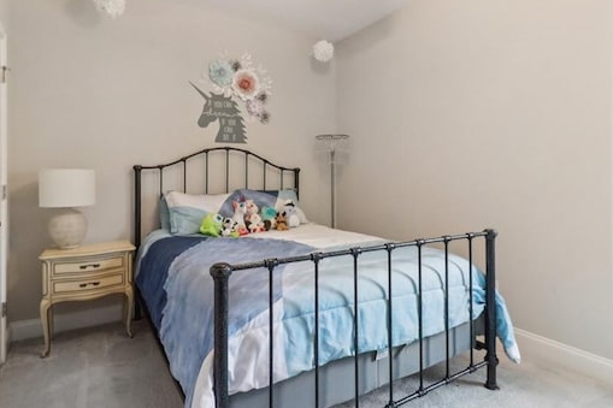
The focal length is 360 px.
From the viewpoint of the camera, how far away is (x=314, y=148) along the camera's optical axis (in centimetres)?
391

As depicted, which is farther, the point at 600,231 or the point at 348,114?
the point at 348,114

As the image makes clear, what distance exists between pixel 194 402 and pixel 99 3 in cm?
272

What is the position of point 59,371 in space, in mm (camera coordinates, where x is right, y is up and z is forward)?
(-1464, -989, 2126)

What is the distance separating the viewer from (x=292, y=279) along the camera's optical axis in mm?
1513

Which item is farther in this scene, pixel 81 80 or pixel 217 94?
pixel 217 94

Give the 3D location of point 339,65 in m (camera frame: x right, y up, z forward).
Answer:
(0.36, 1.55, 3.97)

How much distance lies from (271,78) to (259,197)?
129 centimetres

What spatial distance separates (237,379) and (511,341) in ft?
4.79

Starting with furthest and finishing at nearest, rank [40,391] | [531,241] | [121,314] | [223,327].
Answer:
[121,314] → [531,241] → [40,391] → [223,327]

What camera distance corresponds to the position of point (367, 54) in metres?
3.58

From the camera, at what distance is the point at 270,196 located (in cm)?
325

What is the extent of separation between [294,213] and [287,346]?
1893 millimetres

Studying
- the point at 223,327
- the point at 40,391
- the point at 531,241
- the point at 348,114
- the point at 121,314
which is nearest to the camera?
the point at 223,327

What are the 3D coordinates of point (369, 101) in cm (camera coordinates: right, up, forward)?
(63, 104, 360)

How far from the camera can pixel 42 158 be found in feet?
8.54

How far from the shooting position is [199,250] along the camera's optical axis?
6.87 ft

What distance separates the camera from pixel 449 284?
72.2 inches

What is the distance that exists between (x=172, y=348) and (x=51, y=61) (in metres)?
2.40

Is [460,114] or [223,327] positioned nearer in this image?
[223,327]

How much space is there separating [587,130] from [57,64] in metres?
3.61

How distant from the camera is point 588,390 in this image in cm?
199

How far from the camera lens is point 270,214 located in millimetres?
3039
